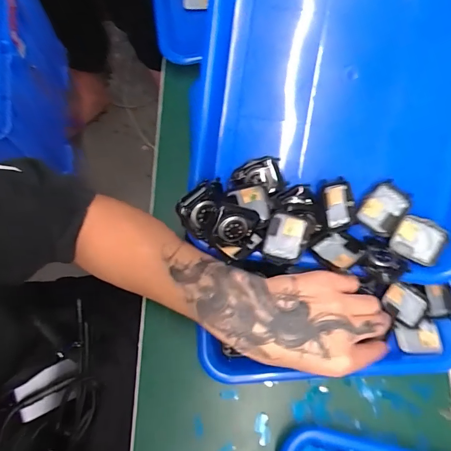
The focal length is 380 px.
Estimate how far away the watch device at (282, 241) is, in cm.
33.1
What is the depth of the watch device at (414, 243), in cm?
34.0
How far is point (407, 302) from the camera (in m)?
0.374
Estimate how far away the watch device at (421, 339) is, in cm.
36.5
